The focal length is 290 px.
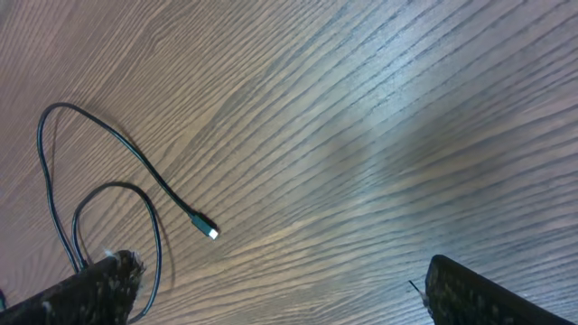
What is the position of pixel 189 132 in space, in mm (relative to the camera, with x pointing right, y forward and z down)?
(-90, 271, -27)

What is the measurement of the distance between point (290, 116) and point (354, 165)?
0.203 feet

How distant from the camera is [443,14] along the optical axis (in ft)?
0.584

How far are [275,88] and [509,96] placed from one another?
0.153 metres

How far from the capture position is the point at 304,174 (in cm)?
23.4

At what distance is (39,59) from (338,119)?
0.357 m

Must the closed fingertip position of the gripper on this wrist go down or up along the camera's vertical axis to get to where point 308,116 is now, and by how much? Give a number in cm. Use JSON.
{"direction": "up", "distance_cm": 6.9}

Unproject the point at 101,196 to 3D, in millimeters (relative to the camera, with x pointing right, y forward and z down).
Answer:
(-215, 338, 41)

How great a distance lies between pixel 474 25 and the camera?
0.173 m

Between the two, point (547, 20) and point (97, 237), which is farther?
point (97, 237)

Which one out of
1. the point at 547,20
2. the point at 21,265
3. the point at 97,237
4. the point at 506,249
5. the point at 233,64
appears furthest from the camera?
the point at 21,265

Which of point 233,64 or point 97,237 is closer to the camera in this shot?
point 233,64

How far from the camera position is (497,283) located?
0.194 m

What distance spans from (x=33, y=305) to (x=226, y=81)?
0.210 meters

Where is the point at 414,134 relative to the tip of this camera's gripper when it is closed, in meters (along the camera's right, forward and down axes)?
(0.087, 0.102, -0.053)

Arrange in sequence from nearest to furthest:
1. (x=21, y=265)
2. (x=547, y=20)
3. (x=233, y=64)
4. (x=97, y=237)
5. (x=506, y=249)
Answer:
(x=547, y=20), (x=506, y=249), (x=233, y=64), (x=97, y=237), (x=21, y=265)

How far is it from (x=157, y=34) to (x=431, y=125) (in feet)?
0.794

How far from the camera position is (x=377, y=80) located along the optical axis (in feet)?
0.656

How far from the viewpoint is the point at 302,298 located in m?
0.257

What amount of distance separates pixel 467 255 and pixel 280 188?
0.143 m

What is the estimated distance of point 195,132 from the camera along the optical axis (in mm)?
268

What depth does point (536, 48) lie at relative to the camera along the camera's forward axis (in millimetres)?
164

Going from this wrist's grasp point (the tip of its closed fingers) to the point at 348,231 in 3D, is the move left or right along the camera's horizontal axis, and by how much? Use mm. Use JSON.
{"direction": "right", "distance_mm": 48}

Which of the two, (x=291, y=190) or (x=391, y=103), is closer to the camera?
(x=391, y=103)

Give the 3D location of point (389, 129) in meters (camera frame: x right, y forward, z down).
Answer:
(0.072, 0.203, -0.022)

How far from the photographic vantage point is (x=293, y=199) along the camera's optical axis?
0.242m

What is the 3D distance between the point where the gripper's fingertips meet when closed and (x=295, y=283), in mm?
177
